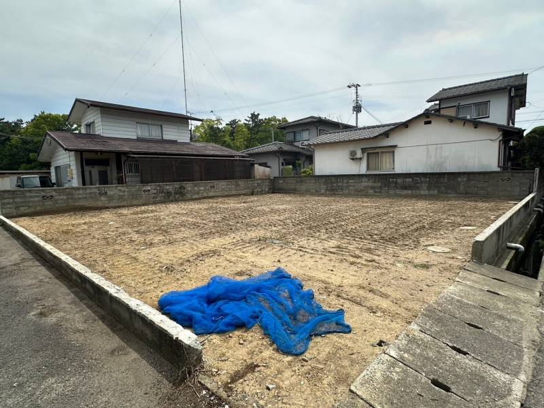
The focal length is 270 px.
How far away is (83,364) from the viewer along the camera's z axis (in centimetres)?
207

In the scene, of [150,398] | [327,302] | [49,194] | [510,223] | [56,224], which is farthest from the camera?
[49,194]

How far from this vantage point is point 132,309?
7.92 feet

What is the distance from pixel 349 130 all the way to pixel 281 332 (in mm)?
17275

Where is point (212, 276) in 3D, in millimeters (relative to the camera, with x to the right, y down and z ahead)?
(-774, 943, 3555)

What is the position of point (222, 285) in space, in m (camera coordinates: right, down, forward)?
(-0.53, 0.87, 2.94)

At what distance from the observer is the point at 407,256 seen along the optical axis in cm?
420

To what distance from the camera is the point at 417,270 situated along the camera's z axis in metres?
3.63

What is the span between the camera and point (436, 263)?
3895 mm

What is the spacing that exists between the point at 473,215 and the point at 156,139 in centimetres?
1640

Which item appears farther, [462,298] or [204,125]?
[204,125]

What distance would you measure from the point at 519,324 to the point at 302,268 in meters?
2.29

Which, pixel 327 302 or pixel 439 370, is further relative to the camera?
pixel 327 302

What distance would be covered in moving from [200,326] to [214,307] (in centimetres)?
27

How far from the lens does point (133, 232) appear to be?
6430mm

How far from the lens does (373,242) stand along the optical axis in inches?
198

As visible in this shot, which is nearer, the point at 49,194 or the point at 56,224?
the point at 56,224

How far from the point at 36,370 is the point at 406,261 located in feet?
13.9

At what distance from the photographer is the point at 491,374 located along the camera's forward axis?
191 cm

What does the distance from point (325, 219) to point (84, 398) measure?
21.3ft

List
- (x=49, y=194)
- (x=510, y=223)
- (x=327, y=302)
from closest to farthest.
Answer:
(x=327, y=302) < (x=510, y=223) < (x=49, y=194)

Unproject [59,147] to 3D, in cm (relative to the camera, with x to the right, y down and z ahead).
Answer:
(-1128, -301, 1450)

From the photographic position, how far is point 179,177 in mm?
14664
